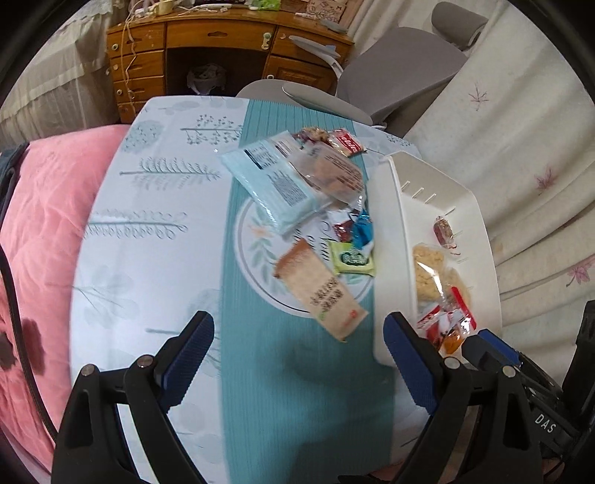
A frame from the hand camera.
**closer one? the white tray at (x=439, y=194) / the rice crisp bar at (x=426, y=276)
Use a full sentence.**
Weighing the white tray at (x=439, y=194) against the rice crisp bar at (x=426, y=276) for camera distance, the nearer is the rice crisp bar.

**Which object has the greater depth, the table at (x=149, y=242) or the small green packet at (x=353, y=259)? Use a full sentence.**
Comparing the small green packet at (x=353, y=259) and the table at (x=149, y=242), the more distant object is the small green packet.

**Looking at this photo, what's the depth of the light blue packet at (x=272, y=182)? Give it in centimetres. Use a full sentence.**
Relative to the camera, the light blue packet at (x=272, y=182) sits at a depth of 28.4 centimetres.

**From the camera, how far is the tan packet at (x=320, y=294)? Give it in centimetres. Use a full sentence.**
Looking through the camera, the tan packet at (x=320, y=294) is about 26.1 centimetres away.

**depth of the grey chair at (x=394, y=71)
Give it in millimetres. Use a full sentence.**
The depth of the grey chair at (x=394, y=71) is 472 millimetres.

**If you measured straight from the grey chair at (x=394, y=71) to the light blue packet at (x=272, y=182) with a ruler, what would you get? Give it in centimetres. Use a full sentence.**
The straight-line distance between the grey chair at (x=394, y=71) and the light blue packet at (x=272, y=182) is 58.6 centimetres.

